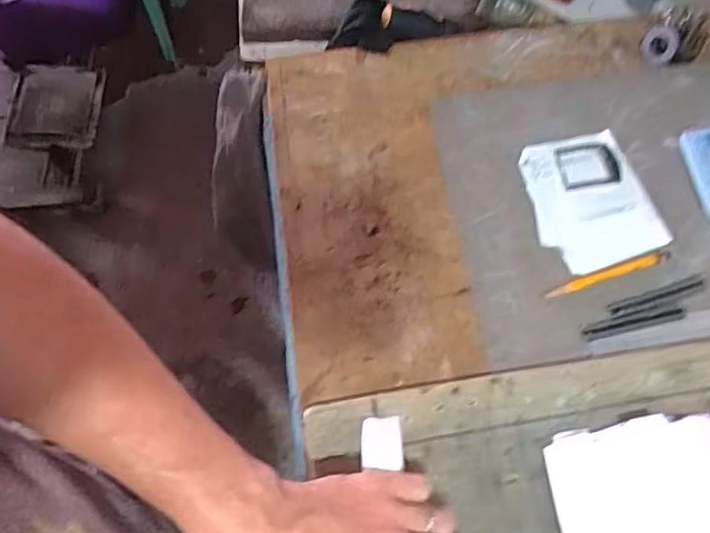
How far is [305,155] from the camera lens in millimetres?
609

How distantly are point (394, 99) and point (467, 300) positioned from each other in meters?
0.224

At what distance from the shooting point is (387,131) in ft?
1.980

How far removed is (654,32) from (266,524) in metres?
0.587

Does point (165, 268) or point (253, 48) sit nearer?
point (253, 48)

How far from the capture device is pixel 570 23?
2.161ft

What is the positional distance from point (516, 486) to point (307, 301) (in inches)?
8.82

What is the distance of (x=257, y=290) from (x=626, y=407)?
1069 millimetres

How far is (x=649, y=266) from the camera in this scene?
0.531 meters

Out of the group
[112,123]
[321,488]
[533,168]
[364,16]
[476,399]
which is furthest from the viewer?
[112,123]

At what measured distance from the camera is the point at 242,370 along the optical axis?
1.354 meters

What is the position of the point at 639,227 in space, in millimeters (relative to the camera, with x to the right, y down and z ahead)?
(258, -36, 549)

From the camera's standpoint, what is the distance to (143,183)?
1.662 m

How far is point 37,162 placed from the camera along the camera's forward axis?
1631 millimetres

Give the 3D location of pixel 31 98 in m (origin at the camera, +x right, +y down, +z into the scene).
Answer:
(-0.802, -0.419, 1.572)

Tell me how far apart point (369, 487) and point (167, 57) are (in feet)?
5.522

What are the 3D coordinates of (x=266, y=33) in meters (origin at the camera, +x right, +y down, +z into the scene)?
(-0.102, -0.271, 0.711)

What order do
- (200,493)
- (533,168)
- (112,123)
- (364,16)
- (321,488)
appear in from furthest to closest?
(112,123) → (364,16) → (533,168) → (321,488) → (200,493)

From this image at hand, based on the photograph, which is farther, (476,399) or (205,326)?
(205,326)

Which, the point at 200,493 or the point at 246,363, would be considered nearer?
the point at 200,493

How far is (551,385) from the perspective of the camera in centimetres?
47.6

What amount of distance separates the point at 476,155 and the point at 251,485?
14.04 inches

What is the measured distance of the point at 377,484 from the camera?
0.404m
